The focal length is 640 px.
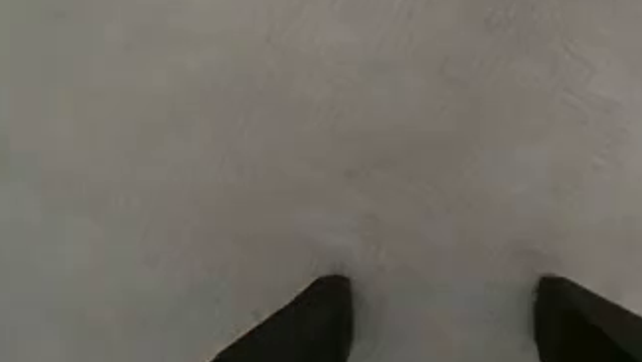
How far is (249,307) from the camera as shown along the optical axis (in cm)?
10.9

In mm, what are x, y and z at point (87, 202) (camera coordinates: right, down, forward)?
(-38, 4, 107)

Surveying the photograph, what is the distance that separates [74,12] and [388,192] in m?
0.057

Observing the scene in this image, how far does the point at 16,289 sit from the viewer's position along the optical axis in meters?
0.110

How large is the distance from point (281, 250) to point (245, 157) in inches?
0.65

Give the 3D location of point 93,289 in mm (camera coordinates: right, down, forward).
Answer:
(-38, 18, 110)

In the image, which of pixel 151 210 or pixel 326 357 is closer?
pixel 326 357

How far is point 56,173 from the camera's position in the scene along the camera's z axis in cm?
10.7

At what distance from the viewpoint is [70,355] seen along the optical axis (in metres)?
0.112

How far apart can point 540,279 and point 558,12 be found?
1.70 inches

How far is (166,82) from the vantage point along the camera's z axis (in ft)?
0.341

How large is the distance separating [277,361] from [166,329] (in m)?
0.043

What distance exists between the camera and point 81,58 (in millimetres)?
104

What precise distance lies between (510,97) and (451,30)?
14mm

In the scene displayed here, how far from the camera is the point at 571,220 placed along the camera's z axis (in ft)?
0.344

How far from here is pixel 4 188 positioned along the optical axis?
10.7cm

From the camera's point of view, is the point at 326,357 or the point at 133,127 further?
the point at 133,127

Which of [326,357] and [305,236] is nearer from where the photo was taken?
[326,357]

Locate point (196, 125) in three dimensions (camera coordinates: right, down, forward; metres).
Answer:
(-0.020, -0.009, 0.105)

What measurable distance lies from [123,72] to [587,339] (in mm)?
79

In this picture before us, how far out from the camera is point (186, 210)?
0.351ft
